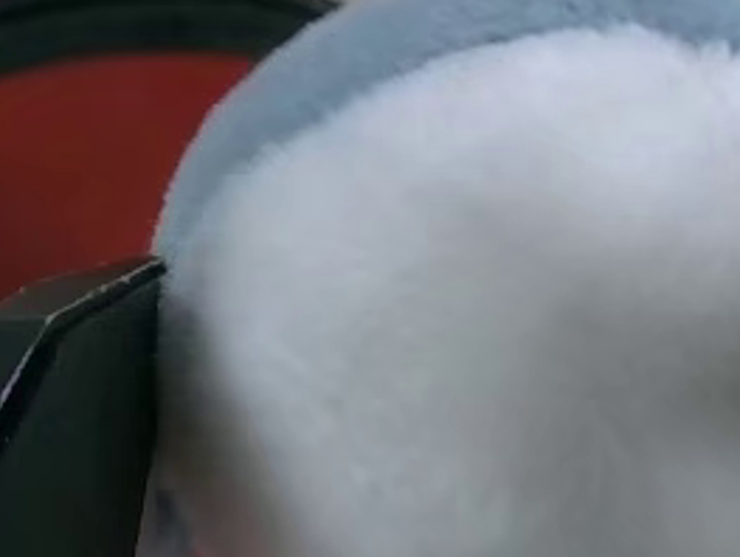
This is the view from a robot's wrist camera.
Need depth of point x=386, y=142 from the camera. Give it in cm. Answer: around 8.4 cm
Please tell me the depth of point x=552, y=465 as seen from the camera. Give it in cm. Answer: around 9.0 cm
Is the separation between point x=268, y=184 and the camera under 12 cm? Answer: yep
